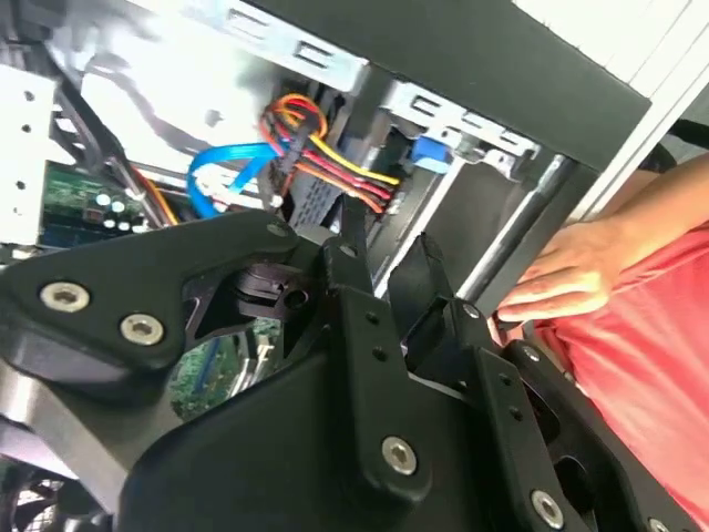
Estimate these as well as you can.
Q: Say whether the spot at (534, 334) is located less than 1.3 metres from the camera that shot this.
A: yes
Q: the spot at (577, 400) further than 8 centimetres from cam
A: yes
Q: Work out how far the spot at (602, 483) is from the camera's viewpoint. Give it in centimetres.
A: 8.6 centimetres
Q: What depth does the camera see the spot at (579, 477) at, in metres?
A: 0.093 metres
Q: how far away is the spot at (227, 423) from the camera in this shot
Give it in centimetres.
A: 6.3 centimetres
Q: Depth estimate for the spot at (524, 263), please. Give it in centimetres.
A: 23.1 centimetres
